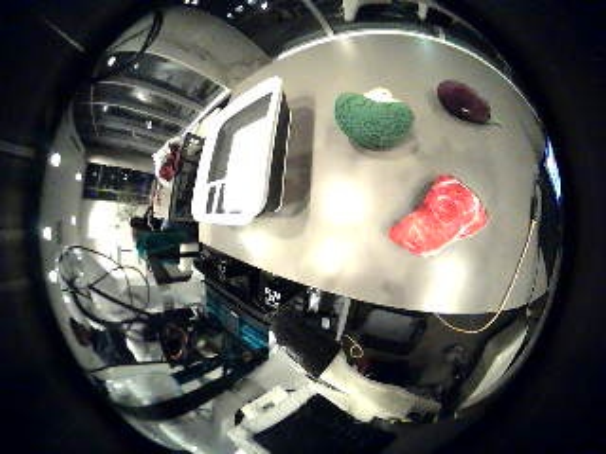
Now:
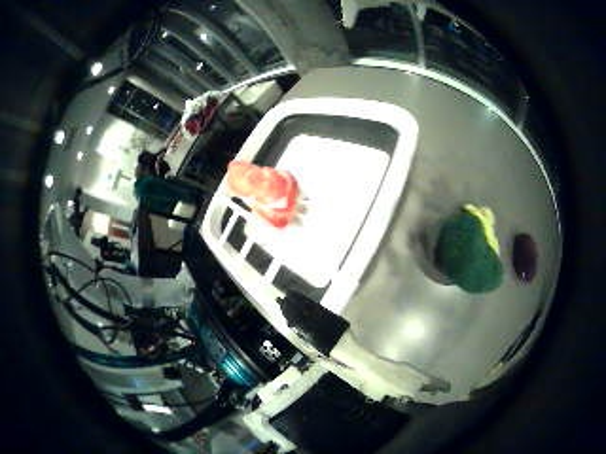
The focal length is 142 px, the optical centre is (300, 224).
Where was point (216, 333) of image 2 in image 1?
[228, 305]
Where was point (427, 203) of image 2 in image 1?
[328, 119]
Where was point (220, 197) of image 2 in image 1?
[197, 190]
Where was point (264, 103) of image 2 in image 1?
hidden
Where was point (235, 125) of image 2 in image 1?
hidden
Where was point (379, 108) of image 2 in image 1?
[262, 87]
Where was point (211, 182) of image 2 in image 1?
hidden
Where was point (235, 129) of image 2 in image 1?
hidden
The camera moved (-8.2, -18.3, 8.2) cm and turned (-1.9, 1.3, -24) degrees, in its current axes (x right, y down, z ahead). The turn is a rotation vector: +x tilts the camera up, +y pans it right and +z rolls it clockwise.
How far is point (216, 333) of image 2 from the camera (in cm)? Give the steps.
Same point in image 1: (228, 305)
Lens distortion: too large to triangulate
Depth by eye ≈ 29.3 cm
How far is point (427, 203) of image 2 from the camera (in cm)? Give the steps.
Same point in image 1: (328, 119)
Lens distortion: too large to triangulate
Depth by eye ≈ 22.2 cm
